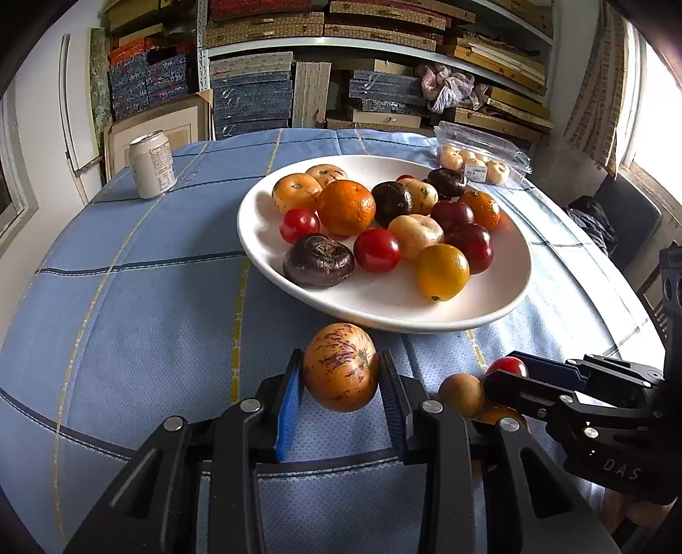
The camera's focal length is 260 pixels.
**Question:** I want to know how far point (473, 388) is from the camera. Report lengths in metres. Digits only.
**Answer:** 0.120

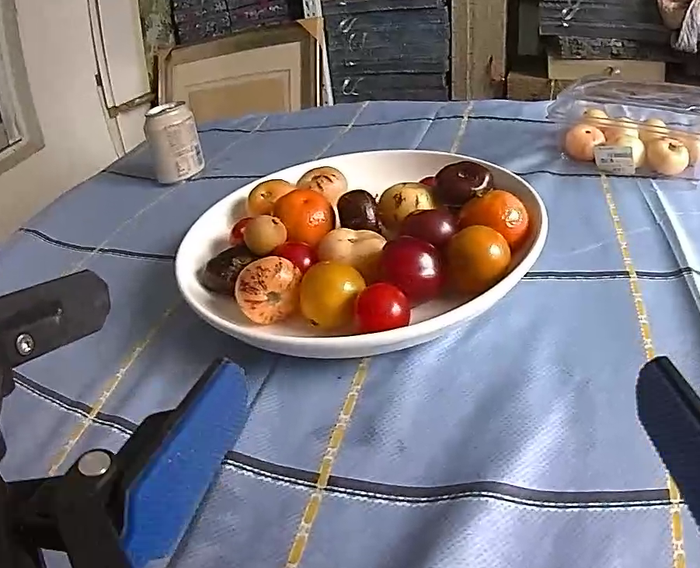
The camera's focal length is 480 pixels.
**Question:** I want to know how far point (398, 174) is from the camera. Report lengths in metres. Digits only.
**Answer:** 0.418

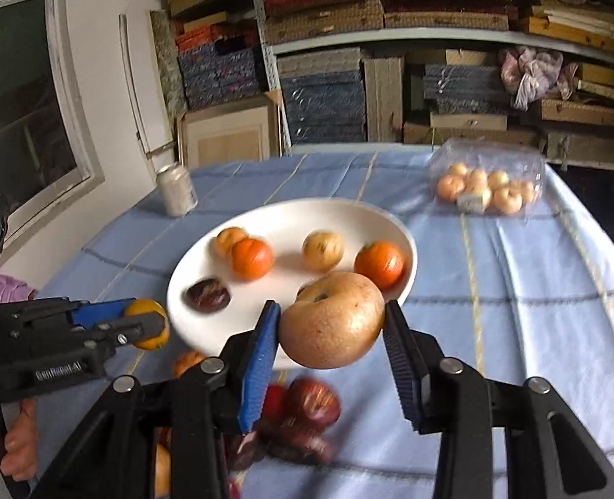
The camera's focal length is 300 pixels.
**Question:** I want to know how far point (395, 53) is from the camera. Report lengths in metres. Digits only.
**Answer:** 1.123

